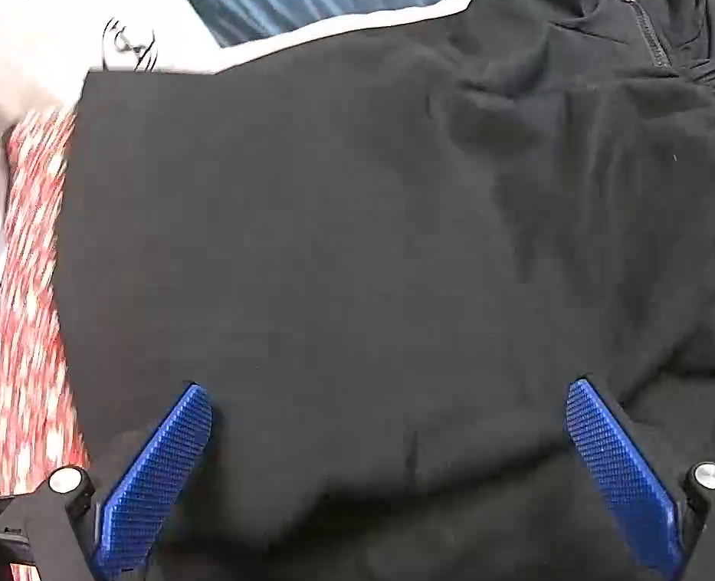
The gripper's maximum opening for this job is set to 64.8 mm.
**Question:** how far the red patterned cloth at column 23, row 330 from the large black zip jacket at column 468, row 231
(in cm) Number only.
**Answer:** 25.7

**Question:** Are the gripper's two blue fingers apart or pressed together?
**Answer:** The two blue fingers are apart.

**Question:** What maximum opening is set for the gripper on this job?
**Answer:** The gripper's maximum opening is set to 64.8 mm.

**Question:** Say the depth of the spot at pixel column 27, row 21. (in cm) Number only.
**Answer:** 53.6

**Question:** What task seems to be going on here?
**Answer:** Handling or folding a garment

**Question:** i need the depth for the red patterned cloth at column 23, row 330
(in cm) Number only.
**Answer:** 22.8

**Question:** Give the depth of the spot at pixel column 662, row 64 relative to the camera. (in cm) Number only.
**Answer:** 23.8

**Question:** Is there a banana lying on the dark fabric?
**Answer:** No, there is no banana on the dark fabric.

